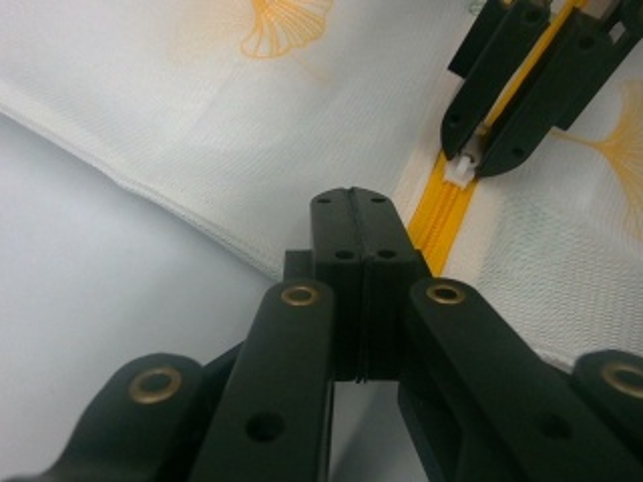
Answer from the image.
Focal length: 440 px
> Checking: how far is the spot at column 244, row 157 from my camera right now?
12.5 centimetres
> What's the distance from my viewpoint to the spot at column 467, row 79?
10.4 centimetres
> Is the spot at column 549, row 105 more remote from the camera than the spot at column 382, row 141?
no
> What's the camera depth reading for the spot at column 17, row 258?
11.0 centimetres
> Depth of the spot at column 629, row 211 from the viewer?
12.2 centimetres
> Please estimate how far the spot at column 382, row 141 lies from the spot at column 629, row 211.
7.2 centimetres
